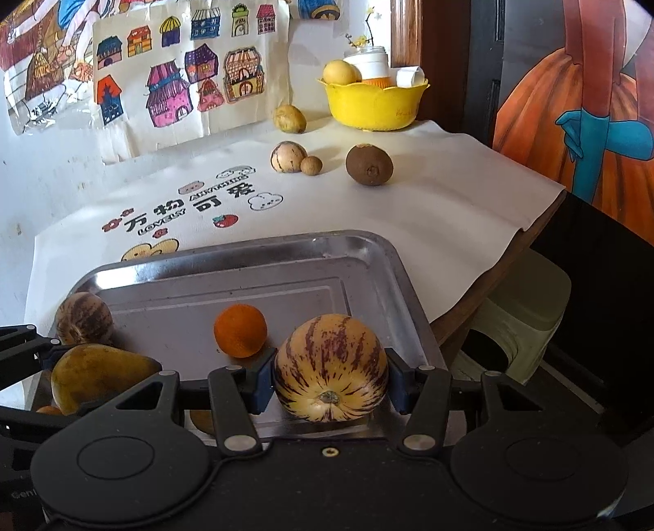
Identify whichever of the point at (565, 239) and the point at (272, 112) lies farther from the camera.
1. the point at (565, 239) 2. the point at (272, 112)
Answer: 1.
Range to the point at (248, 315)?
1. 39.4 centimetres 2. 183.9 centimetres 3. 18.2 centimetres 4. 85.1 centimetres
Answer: 3.
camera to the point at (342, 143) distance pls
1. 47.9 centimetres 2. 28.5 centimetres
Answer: 1.
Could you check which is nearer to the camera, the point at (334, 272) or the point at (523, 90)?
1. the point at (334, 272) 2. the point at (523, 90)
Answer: 1.
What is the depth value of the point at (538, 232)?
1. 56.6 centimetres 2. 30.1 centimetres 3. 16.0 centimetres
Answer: 2.
